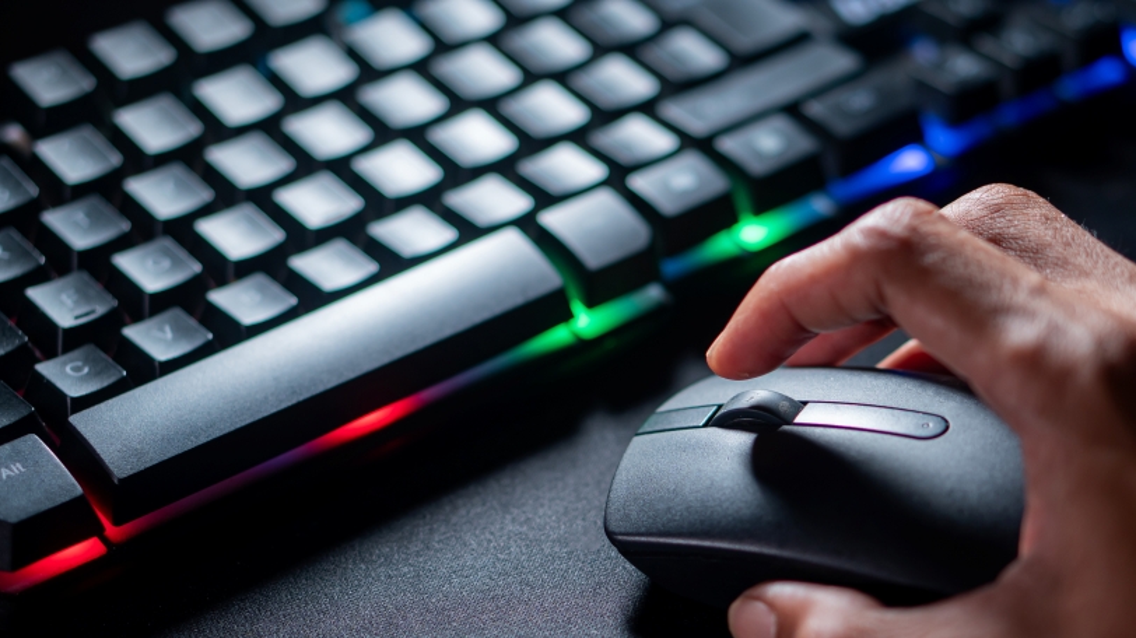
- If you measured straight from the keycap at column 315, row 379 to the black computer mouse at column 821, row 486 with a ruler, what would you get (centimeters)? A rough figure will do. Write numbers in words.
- Ten centimetres
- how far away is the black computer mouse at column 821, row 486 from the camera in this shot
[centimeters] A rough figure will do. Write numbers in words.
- Thirty centimetres
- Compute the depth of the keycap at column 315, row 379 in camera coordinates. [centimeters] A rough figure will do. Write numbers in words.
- Thirty-three centimetres
